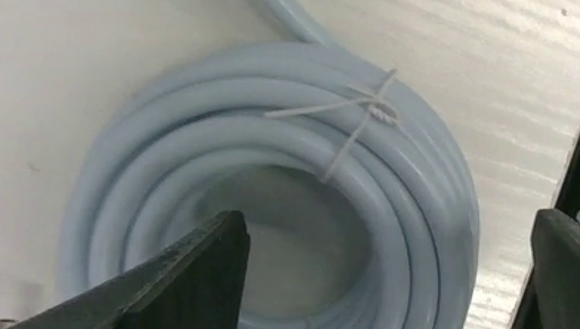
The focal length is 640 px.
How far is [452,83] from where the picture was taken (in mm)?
184

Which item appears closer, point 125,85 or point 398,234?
point 398,234

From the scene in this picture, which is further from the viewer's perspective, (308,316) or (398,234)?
(308,316)

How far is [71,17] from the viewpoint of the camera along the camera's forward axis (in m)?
0.192

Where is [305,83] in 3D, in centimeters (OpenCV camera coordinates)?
(0.5, -2.1, 16.6)

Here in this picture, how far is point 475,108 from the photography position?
18.4 cm

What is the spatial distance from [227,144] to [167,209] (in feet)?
0.078

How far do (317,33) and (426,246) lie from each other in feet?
0.220

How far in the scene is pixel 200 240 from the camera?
0.410 feet

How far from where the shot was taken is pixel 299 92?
16.5cm

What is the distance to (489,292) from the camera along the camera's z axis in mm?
191

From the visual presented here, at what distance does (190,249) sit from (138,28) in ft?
0.304

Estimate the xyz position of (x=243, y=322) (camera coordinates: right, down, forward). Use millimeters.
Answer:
(-13, 46, 194)

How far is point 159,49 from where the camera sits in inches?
7.52

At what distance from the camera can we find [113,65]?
19.3 centimetres

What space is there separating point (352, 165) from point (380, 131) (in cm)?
1.1

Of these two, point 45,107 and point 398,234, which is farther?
point 45,107

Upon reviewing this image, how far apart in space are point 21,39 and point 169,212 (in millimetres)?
66

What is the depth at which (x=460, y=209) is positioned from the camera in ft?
0.588

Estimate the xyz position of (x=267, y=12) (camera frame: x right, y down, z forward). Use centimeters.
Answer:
(-0.6, -4.4, 18.7)

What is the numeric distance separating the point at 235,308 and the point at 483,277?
0.088m
